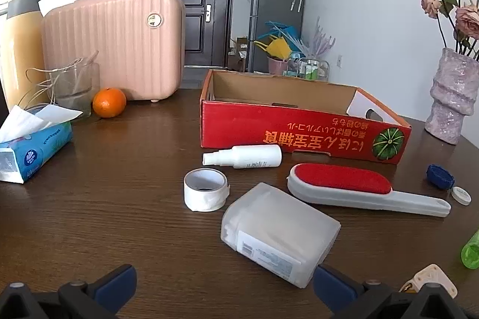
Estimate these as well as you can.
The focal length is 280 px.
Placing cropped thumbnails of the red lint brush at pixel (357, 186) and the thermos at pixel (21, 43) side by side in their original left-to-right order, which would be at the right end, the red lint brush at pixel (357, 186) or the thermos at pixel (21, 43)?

The red lint brush.

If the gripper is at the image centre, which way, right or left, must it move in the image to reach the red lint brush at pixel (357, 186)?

Right.

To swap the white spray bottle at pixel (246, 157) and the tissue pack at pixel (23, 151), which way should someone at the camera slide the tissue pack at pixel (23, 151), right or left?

Right.

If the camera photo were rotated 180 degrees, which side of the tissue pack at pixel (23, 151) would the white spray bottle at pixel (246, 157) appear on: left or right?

Left.

